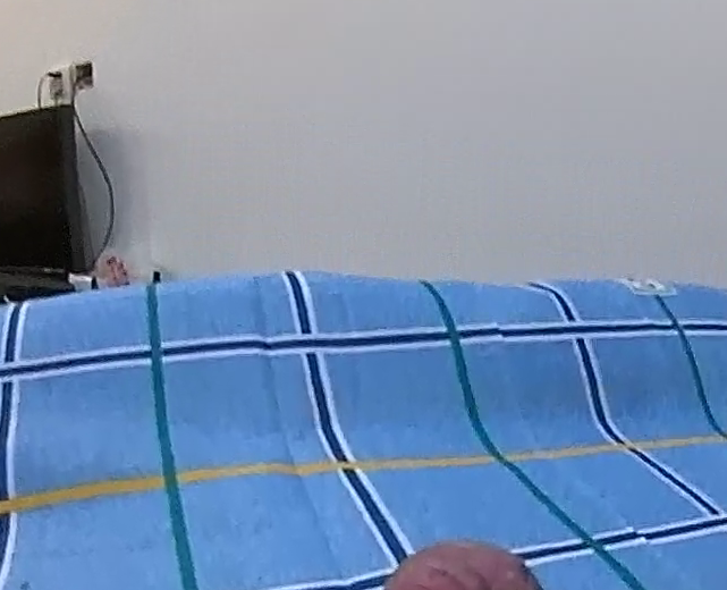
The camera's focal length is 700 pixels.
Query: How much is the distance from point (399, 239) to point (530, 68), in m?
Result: 0.449 metres
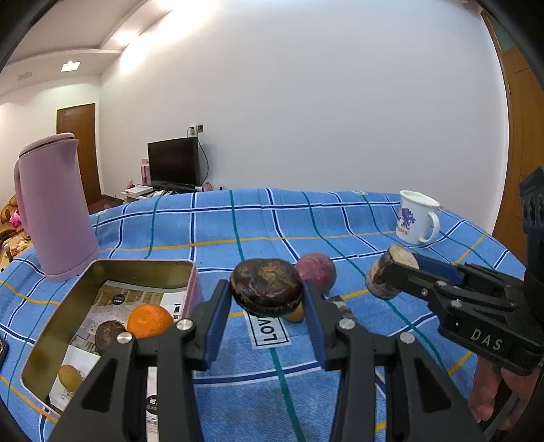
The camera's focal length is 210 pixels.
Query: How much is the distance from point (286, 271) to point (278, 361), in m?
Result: 0.101 metres
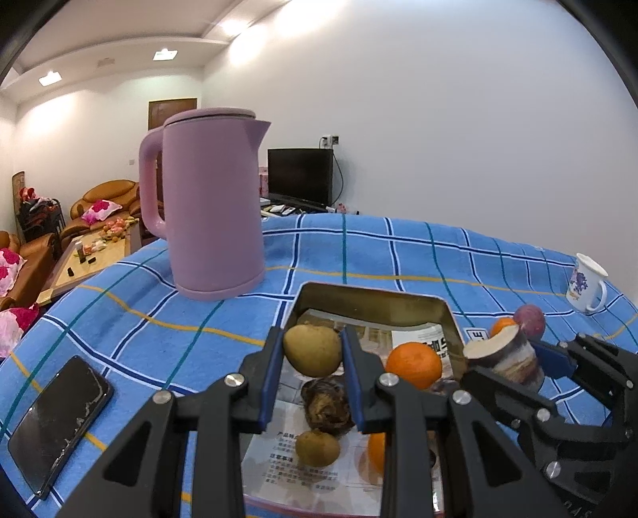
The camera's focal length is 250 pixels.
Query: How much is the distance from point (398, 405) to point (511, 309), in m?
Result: 0.342 metres
